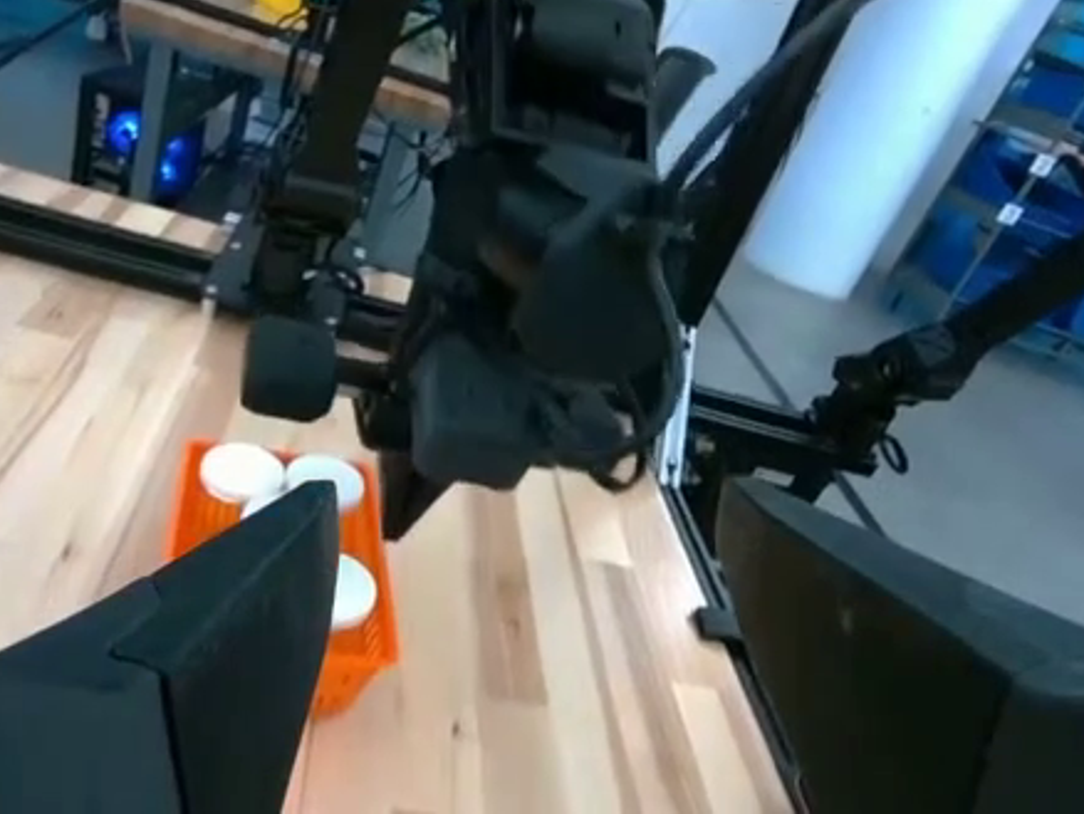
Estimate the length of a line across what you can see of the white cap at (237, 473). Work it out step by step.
True size: about 4.4 cm
Endpoints: (201, 473), (283, 473)
Apparent size = 283 - 201 = 82 px
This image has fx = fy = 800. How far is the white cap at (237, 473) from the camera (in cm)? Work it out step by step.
Distance from the camera = focal length * true size / apparent size = 800 * 4.4 / 82 = 42.9 cm
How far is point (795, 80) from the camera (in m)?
0.665
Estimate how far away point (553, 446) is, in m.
0.323
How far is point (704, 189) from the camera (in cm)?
72.4
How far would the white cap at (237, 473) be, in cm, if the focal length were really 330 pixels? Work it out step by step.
Distance from the camera = focal length * true size / apparent size = 330 * 4.4 / 82 = 17.7 cm
